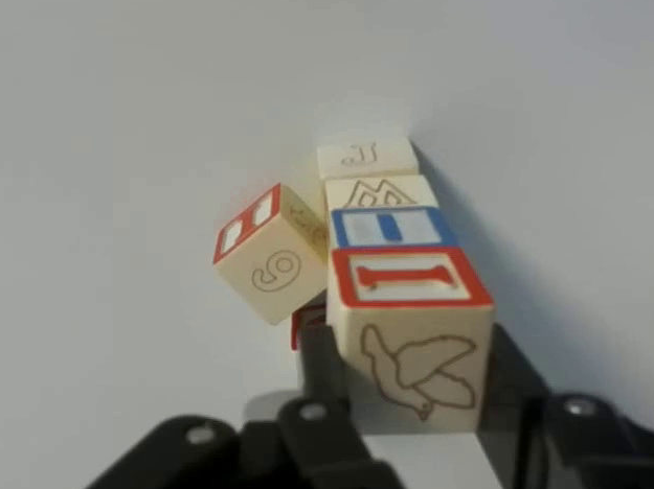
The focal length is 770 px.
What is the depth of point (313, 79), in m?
0.24
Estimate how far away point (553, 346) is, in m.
0.29
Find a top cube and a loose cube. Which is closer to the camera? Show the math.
Top cube: pixel (422, 372), depth ≈ 15.6 cm
Loose cube: pixel (276, 266), depth ≈ 24.6 cm
Compare the depths: 15.6 < 24.6
Closer to the camera: top cube
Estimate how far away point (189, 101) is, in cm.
25.0
